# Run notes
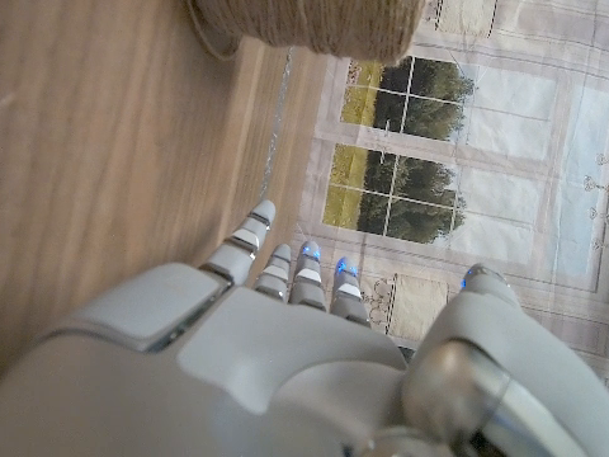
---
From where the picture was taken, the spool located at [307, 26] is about 5.1 inches away.
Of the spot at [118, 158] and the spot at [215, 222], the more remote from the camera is the spot at [215, 222].
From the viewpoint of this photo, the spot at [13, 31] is 3.2 inches away.
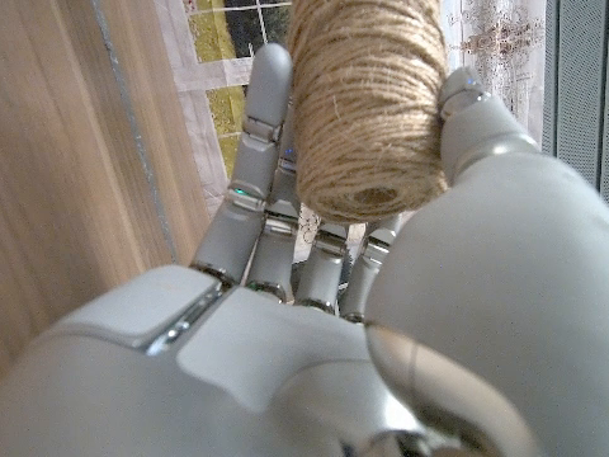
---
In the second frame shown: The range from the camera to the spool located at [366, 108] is 3.6 inches.
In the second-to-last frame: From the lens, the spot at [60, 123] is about 3.7 inches away.
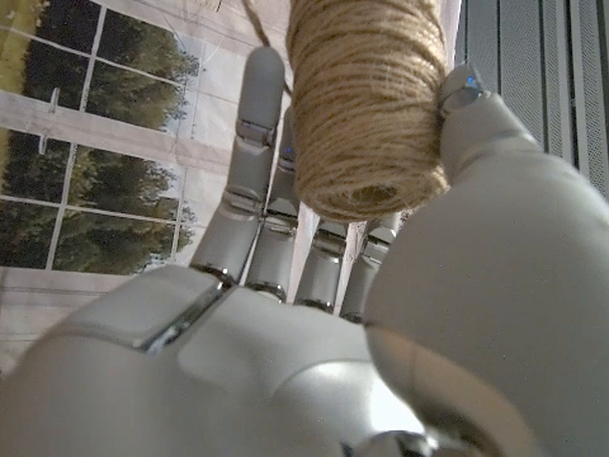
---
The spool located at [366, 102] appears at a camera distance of 3.5 inches.
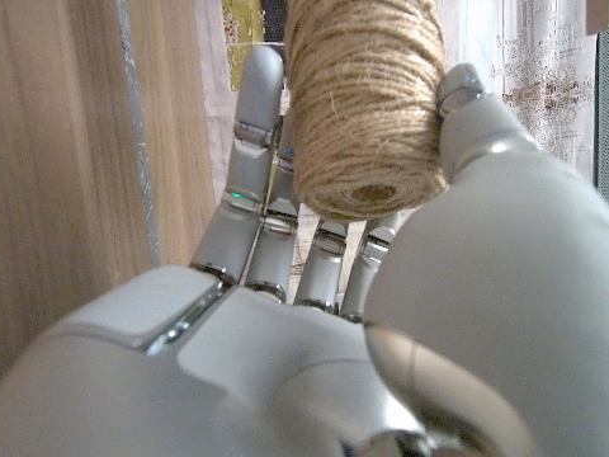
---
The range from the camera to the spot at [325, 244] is 5.3 inches.
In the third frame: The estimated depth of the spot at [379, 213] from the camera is 4.1 inches.
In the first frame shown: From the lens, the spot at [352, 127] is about 22.1 inches away.
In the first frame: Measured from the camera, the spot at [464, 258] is 20.3 inches away.
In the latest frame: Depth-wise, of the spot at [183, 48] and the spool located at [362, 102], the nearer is the spool located at [362, 102].
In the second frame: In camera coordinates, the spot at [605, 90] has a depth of 39.7 inches.
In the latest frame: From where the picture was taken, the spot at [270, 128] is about 4.2 inches away.
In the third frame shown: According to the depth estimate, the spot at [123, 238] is 16.3 inches from the camera.
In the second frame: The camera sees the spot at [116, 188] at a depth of 9.7 inches.
